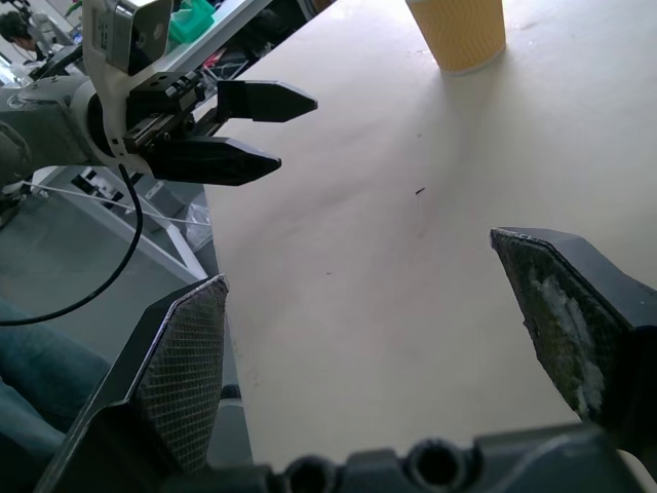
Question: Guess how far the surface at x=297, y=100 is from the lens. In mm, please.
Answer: About 283mm

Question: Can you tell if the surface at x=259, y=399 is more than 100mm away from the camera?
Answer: Yes

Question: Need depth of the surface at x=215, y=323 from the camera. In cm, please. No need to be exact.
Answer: About 9cm

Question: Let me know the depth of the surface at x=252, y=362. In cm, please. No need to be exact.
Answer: About 23cm

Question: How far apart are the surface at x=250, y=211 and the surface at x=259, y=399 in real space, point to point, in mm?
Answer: About 158mm

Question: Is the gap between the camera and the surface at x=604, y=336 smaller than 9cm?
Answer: Yes

